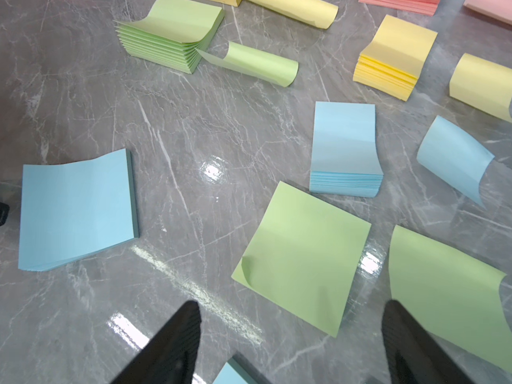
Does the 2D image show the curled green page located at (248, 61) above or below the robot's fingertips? above
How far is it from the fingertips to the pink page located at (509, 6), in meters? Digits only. 0.323
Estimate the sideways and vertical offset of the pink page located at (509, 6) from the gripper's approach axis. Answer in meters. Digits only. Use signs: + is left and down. [-0.206, -0.100]
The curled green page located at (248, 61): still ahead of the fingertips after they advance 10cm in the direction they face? yes
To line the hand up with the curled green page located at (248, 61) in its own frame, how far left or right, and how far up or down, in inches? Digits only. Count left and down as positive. [1.7, -2.2]
